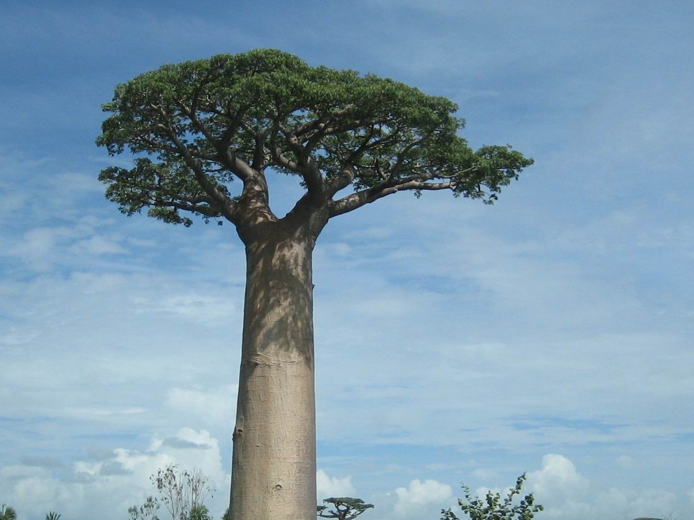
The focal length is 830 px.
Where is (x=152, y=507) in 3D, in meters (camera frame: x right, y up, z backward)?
(-9.15, -11.58, -38.02)

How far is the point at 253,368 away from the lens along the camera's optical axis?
16166mm

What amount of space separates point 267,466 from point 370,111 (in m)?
7.01

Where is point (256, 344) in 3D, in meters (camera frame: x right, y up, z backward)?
(-1.80, -1.67, -16.31)

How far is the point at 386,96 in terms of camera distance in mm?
15816

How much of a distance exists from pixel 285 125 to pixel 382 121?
6.36 ft

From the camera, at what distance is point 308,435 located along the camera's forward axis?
626 inches

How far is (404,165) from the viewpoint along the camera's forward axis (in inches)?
720

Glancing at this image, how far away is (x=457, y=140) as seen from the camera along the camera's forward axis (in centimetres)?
1770

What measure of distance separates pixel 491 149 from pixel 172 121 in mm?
6805

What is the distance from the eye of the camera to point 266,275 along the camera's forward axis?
55.6 ft

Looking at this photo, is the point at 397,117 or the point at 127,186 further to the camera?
the point at 127,186

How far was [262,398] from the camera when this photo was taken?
1584 cm

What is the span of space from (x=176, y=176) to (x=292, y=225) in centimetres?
397

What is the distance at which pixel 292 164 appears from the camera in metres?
18.1

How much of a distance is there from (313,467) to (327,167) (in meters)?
6.83

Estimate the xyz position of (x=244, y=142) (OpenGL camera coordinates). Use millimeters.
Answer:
(-2279, 2587, -18595)

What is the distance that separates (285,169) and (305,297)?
303 centimetres

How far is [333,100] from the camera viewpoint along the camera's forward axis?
51.0 ft
